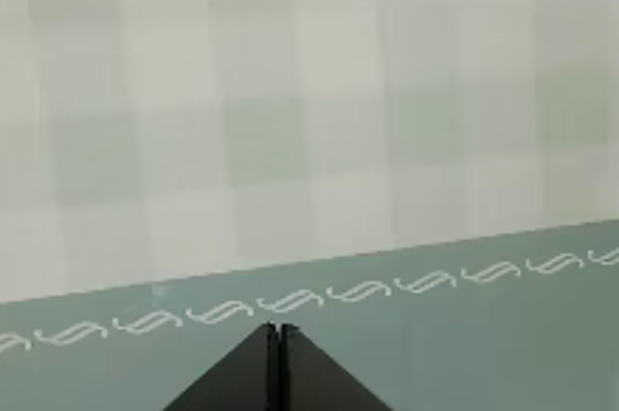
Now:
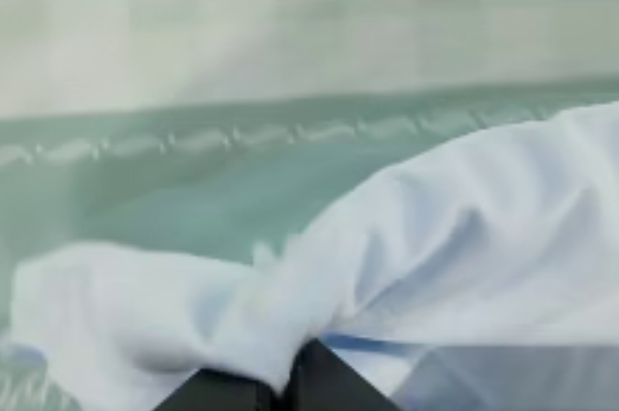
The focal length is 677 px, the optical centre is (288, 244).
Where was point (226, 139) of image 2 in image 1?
[167, 309]
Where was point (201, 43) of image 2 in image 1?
[132, 205]
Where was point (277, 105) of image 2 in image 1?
[223, 267]
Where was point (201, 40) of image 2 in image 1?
[132, 201]
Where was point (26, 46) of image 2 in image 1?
out of view
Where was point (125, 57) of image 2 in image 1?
[45, 226]
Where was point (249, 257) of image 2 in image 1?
out of view
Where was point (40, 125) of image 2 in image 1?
out of view
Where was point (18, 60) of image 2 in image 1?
out of view
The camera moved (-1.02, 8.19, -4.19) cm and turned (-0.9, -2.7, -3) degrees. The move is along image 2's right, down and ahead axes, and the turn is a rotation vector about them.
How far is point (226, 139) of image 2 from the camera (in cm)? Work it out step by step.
Same point in image 1: (167, 309)
Lens distortion: small
Without the rotation = (167, 309) rotated by (0.9, 2.7, 3) degrees = (197, 292)
Disparity in y = 292 - 139 = 153 px
Pixels from centre = 292 - 244 = 48 px
Depth = (focal length * move down - pixels from centre * move ahead) / disparity = (677 * 8.19 - 48 * (-4.19)) / 153 = (5544.63 - (-201.12)) / 153 = 5745.75 / 153 = 37.6 cm
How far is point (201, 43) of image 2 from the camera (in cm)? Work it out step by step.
Same point in image 1: (132, 205)
Lens distortion: small
Without the rotation = (132, 205) rotated by (0.9, 2.7, 3) degrees = (168, 188)
Disparity in y = 188 - 43 = 145 px
Pixels from centre = 188 - 244 = -56 px
Depth = (focal length * move down - pixels from centre * move ahead) / disparity = (677 * 8.19 - (-56) * (-4.19)) / 145 = (5544.63 - 234.64) / 145 = 5309.99 / 145 = 36.6 cm
